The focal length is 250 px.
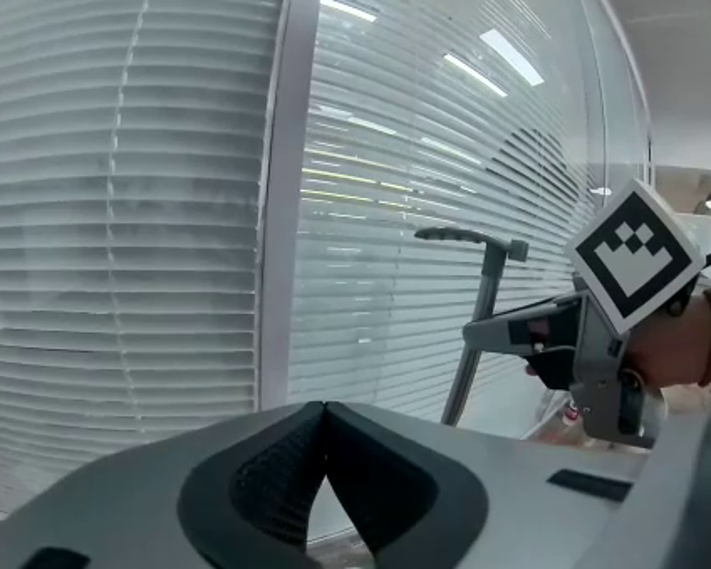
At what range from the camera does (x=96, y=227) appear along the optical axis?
15.6cm

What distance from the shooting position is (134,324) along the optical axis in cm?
19.0

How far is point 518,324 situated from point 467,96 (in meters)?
0.33

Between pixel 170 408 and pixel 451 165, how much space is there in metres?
0.47

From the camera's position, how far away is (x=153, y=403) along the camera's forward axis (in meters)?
0.21

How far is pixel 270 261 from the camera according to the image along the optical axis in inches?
9.31

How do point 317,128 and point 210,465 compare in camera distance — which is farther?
point 317,128

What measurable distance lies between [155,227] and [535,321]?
1.055 ft

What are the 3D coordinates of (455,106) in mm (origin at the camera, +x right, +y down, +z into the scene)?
(145, -248, 304)

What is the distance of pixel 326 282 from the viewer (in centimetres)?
28.3

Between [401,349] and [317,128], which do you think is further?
[401,349]

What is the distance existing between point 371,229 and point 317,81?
17.6cm

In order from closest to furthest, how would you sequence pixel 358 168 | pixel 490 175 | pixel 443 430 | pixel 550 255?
pixel 443 430 → pixel 358 168 → pixel 490 175 → pixel 550 255

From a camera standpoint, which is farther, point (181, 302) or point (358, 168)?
point (358, 168)

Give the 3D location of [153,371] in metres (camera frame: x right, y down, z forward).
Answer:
(-0.206, 0.093, 0.207)

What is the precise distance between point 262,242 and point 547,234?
59.6 cm

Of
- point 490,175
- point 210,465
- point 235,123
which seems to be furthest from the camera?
point 490,175

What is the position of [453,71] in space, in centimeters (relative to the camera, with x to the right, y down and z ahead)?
(14.6, -29.9, 28.5)

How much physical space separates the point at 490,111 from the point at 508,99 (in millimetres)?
74

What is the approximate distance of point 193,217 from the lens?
0.642 feet

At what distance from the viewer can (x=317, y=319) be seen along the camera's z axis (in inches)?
11.37

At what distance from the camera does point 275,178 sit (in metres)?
0.22

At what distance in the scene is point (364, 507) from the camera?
0.249 feet
